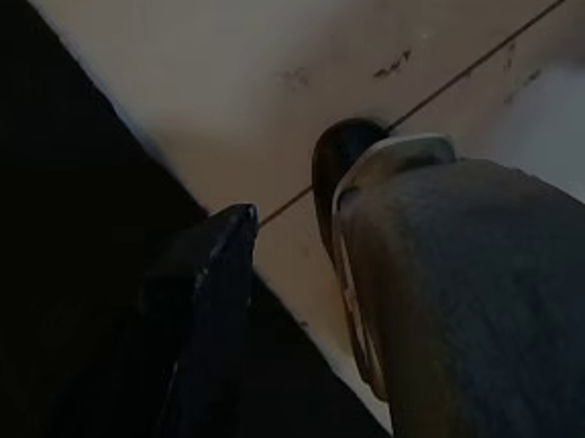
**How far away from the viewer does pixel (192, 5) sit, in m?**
0.585 m.

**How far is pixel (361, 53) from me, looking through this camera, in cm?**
59.5 cm.

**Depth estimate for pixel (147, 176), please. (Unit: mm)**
616 mm.

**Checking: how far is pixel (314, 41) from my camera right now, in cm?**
59.2 cm.

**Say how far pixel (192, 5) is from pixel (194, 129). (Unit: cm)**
9.0 cm.

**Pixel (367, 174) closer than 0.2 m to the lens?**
No.

